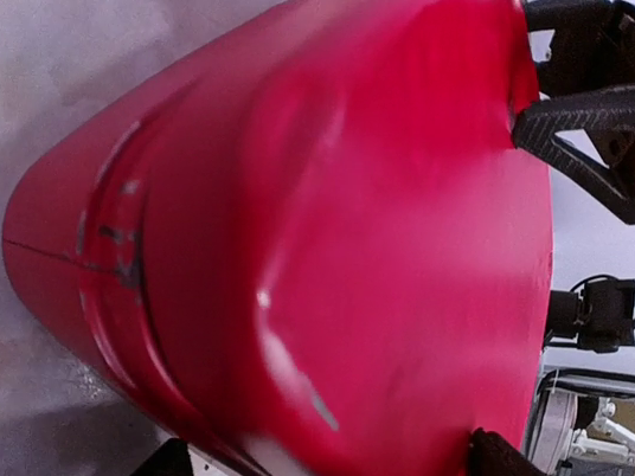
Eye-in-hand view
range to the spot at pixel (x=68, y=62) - 3.0 inches
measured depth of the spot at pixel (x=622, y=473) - 121.5 inches
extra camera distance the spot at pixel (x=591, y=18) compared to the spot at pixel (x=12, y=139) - 3.3 inches
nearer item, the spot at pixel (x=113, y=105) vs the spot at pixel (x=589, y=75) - the spot at pixel (x=113, y=105)
